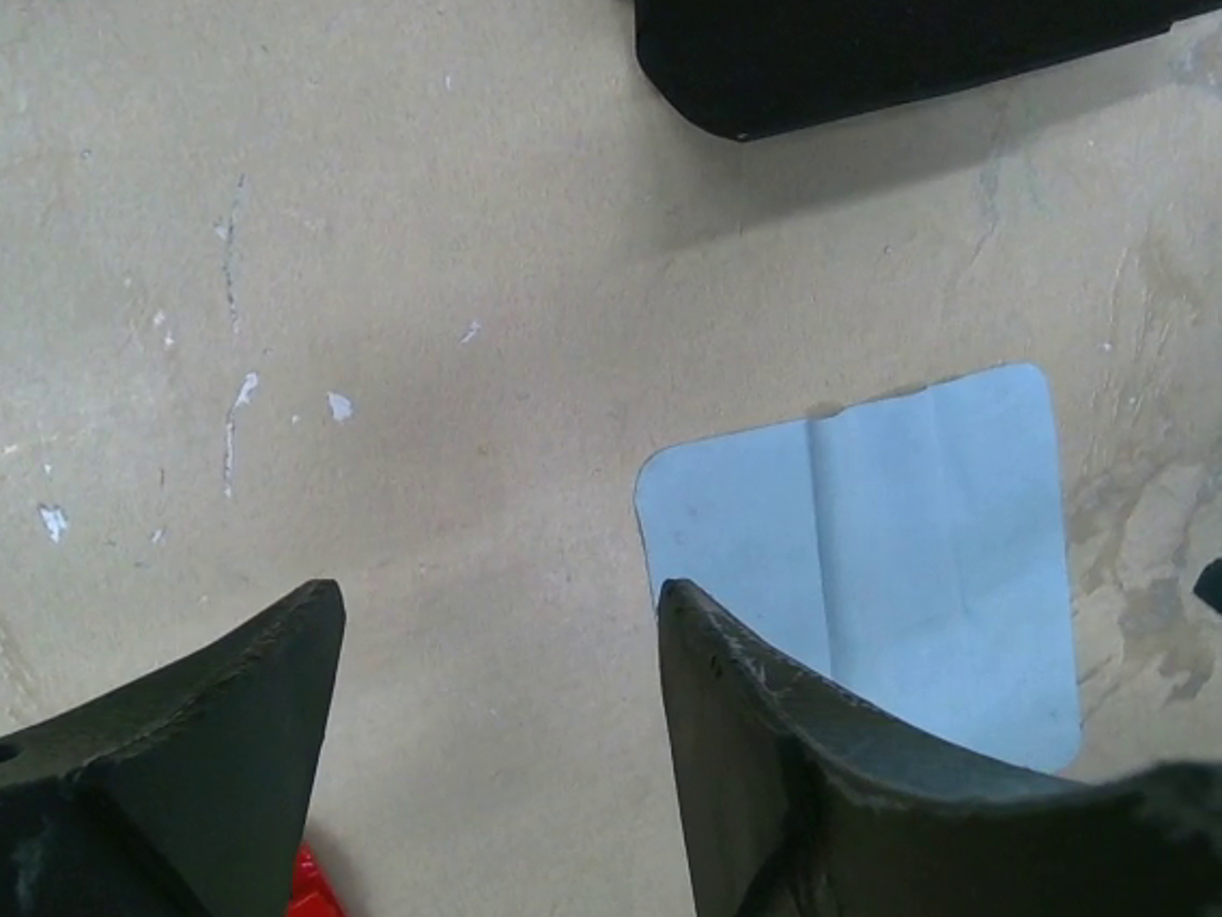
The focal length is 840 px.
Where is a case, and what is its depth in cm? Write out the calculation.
Position in the image: (878, 22)
Endpoints: (635, 37), (1149, 37)
Size in pixels = 1149 - 635 = 514 px
True size ≈ 12.0 cm
Distance from the camera = focal length · true size / size in pixels = 840 · 12.0 / 514 = 19.6 cm
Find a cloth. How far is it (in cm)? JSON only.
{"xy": [900, 558], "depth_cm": 24.5}
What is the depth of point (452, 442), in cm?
21.2
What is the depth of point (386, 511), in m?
0.21
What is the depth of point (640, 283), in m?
0.22
